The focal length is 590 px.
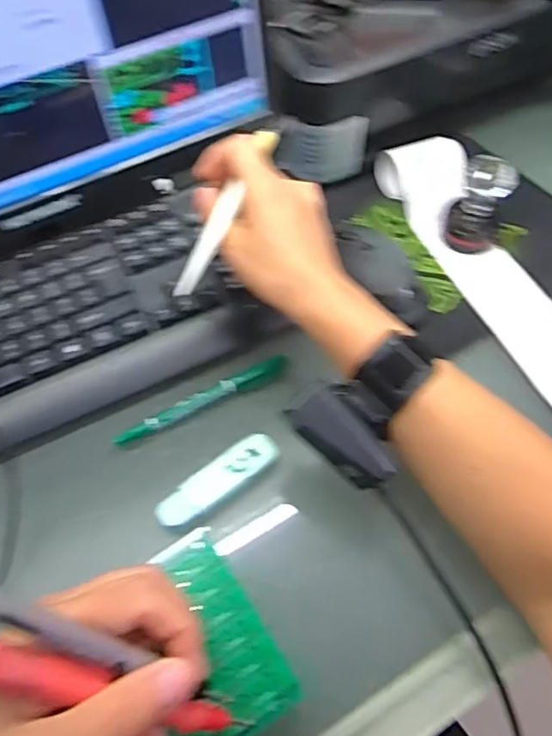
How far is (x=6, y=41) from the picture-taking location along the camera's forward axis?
14.20 inches

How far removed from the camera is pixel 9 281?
17.93 inches

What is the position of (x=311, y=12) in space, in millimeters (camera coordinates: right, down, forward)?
(32, -316, 508)

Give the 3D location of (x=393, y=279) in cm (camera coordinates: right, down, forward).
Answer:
(9.3, -7.1, 47.1)

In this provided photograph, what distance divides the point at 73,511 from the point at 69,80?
298 mm

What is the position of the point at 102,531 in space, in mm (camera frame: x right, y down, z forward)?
(-118, 110, 401)

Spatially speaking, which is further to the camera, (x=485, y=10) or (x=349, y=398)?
(x=485, y=10)

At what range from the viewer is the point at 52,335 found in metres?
0.430

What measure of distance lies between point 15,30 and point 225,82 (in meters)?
0.161

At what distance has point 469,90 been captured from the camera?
0.614 meters

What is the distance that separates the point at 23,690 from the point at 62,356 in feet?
0.838

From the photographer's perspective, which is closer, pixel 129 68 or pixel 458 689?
pixel 458 689

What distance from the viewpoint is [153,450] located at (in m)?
0.422

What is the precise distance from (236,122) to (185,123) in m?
0.044

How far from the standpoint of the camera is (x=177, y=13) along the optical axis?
16.01 inches

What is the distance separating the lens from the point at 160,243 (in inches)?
18.65

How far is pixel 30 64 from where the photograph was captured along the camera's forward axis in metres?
0.378

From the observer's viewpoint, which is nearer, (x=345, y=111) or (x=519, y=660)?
(x=519, y=660)

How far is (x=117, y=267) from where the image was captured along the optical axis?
465mm

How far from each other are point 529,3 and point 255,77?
27.5cm

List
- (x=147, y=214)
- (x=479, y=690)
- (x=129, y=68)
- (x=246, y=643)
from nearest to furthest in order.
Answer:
(x=246, y=643) < (x=479, y=690) < (x=129, y=68) < (x=147, y=214)

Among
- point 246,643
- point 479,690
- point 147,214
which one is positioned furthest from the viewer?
point 147,214

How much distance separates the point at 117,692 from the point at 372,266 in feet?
1.141
